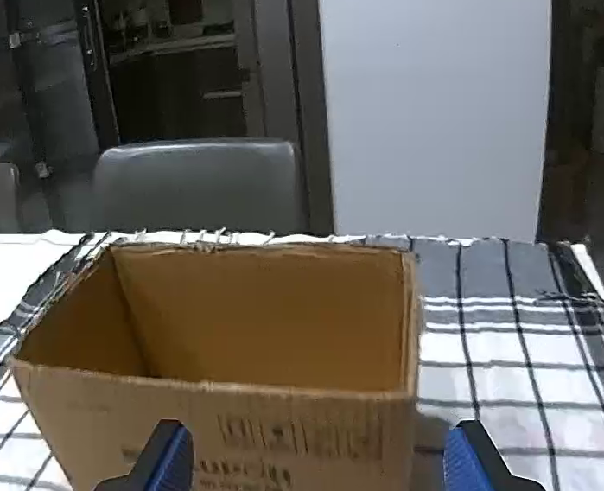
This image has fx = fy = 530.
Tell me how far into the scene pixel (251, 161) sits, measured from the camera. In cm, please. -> 77.9
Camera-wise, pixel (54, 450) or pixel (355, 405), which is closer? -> pixel (355, 405)
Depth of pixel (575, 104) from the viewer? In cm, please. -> 309.6
